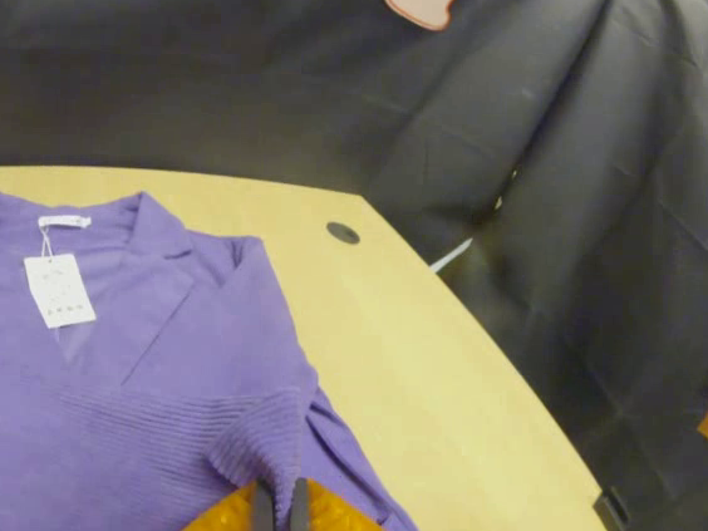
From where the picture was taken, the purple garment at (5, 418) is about seventeen centimetres away.
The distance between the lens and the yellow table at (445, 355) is fifty-two centimetres.
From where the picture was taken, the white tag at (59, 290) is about twenty-nine centimetres away.
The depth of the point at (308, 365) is thirty-four centimetres.
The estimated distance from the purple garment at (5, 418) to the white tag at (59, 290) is sixteen centimetres.
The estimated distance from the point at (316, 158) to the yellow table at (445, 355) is forty-four centimetres.
